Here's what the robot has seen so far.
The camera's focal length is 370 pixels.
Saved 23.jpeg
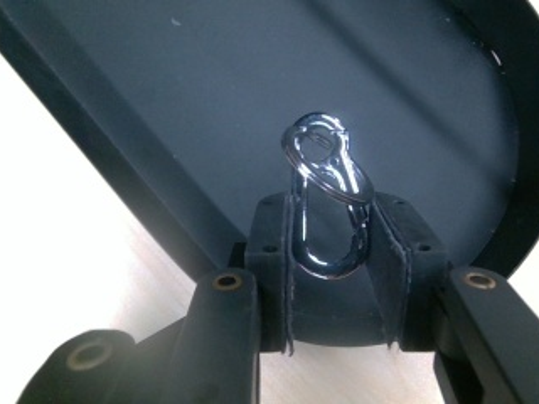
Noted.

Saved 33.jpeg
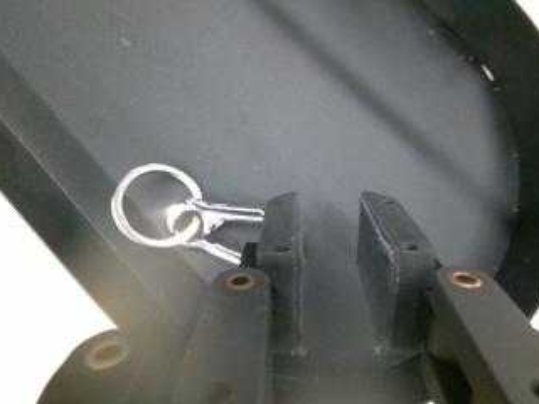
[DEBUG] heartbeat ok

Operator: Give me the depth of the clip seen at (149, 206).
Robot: about 5.6 inches
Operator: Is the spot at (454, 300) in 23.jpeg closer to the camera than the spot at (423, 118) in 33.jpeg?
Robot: yes
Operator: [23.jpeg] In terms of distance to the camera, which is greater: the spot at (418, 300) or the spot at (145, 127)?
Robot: the spot at (145, 127)
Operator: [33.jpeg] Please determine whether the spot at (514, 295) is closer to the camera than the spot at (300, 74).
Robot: yes
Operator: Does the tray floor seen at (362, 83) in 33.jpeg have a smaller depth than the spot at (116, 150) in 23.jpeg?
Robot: yes
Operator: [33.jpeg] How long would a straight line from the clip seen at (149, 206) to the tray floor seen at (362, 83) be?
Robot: about 3.7 inches
